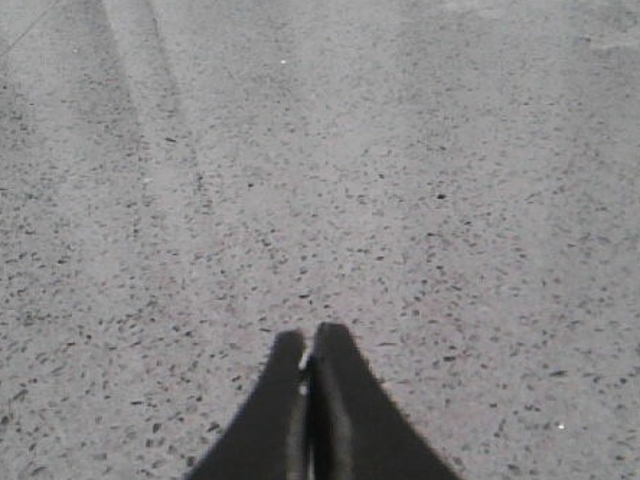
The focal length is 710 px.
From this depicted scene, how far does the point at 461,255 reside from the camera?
237 millimetres

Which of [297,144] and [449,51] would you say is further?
[449,51]

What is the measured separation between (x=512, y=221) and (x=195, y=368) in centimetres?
12.1

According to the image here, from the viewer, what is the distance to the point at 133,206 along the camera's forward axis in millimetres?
274

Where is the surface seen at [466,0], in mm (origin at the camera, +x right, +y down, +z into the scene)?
(93, -152, 444)

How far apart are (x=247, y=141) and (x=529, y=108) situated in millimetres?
128

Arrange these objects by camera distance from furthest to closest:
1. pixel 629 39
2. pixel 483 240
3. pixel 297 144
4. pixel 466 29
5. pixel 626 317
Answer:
pixel 466 29 → pixel 629 39 → pixel 297 144 → pixel 483 240 → pixel 626 317

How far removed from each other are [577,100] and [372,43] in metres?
0.123

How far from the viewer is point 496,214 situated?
0.255 metres

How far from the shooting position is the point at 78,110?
34.9 cm

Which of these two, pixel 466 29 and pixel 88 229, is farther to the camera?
pixel 466 29

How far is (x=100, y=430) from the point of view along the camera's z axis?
18.9 cm

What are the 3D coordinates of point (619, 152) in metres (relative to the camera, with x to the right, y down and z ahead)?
(0.119, -0.035, 0.283)

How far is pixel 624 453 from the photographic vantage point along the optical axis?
0.175 meters

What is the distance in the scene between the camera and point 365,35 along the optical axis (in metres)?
0.407

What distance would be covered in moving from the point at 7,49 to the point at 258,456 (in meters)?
0.415

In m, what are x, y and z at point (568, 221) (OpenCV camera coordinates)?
(0.086, -0.007, 0.249)

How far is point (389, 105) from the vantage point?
0.330 m

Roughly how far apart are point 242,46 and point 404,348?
0.254m

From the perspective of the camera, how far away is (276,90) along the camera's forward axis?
0.353 m

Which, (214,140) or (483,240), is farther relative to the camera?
(214,140)

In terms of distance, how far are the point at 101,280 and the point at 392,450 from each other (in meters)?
0.179

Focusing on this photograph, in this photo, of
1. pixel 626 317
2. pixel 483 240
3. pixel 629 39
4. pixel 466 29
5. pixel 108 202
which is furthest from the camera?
pixel 466 29
